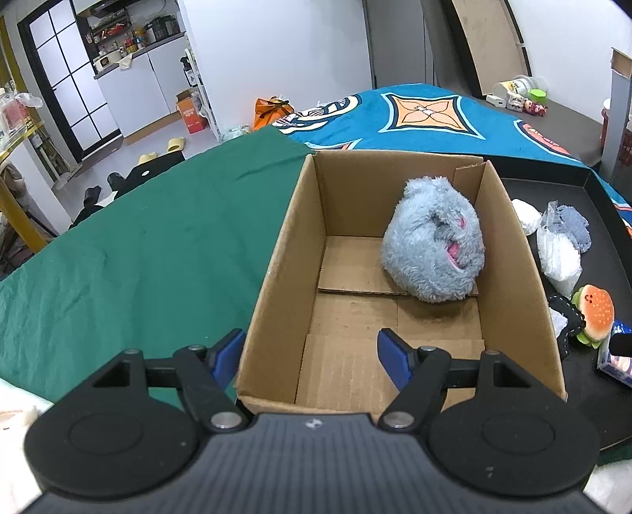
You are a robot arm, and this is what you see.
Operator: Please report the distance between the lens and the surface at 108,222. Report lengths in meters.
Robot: 0.450 meters
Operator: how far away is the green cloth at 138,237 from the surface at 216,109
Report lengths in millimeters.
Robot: 1228 millimeters
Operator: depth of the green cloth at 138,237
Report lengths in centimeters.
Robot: 40.0 centimeters
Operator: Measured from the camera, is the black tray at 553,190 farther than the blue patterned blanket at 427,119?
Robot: no
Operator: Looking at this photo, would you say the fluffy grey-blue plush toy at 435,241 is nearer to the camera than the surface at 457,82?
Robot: yes
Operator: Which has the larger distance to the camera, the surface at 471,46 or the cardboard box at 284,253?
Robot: the surface at 471,46
